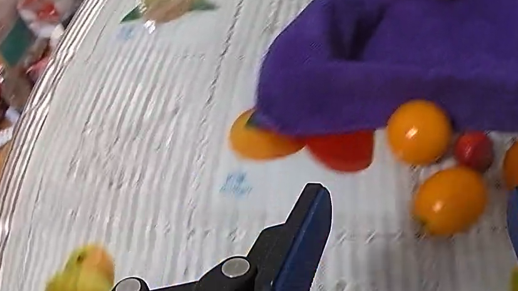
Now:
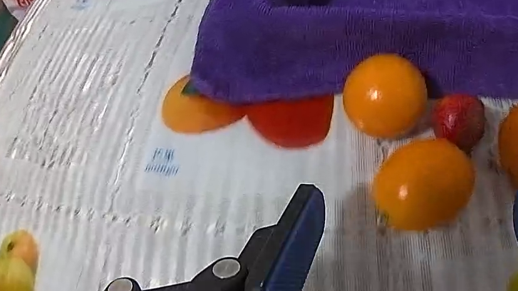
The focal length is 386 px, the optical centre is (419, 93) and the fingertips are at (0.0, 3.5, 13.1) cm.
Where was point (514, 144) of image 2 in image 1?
[515, 169]
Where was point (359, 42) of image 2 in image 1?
[395, 88]
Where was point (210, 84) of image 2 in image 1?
[272, 119]
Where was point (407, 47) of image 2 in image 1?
[435, 93]
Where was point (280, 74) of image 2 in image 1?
[332, 112]
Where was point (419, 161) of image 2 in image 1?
[449, 183]
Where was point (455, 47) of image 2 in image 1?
[471, 93]
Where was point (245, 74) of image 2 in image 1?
[303, 113]
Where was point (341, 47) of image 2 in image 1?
[380, 92]
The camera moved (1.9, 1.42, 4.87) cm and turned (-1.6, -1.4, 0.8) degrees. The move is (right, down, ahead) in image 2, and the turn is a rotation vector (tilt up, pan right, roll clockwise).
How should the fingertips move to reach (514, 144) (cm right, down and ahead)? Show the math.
Match in image 1: (515, 169)
Lens distortion: too large to triangulate
Estimated depth: about 14.3 cm
Right of the camera = (x - centre x) * depth / focal length = (514 - 419) * 14.3 / 386 = 3.5 cm
Down from the camera = (y - centre y) * depth / focal length = (144 - 93) * 14.3 / 386 = 1.9 cm
From the fingertips = (right, down, depth) - fingertips = (3.5, 1.9, 14.3) - (0.0, 3.5, 13.1) = (3.5, -1.6, 1.2) cm
Would the fingertips close on that exact spot? no
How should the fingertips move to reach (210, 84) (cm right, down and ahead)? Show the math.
Match in image 1: (272, 119)
Lens distortion: too large to triangulate
Estimated depth: about 15.5 cm
Right of the camera: about -9.4 cm
Down from the camera: about -0.4 cm
From the fingertips = (right, down, depth) - fingertips = (-9.4, -0.4, 15.5) - (0.0, 3.5, 13.1) = (-9.4, -3.9, 2.4) cm
Would the fingertips close on that exact spot? no
